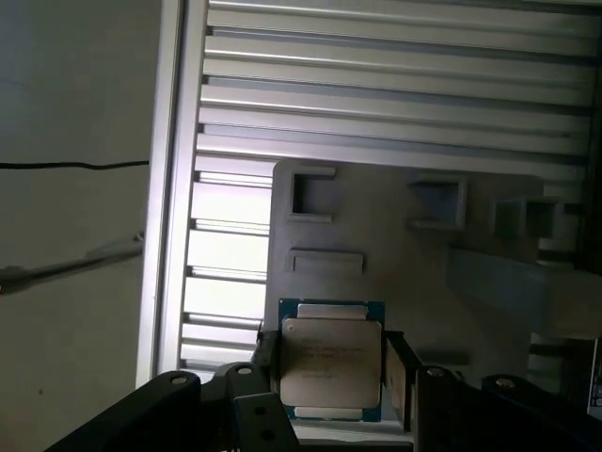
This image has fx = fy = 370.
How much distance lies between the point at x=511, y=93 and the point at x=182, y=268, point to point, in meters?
Approx. 0.304 meters.
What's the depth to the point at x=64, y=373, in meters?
Approx. 1.168 meters.
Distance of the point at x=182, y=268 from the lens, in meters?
Approx. 0.310 meters.
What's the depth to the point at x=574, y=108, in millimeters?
Approx. 296 millimeters.
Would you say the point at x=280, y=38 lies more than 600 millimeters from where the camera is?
Nope.
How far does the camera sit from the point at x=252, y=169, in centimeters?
Approx. 30.6 centimeters.
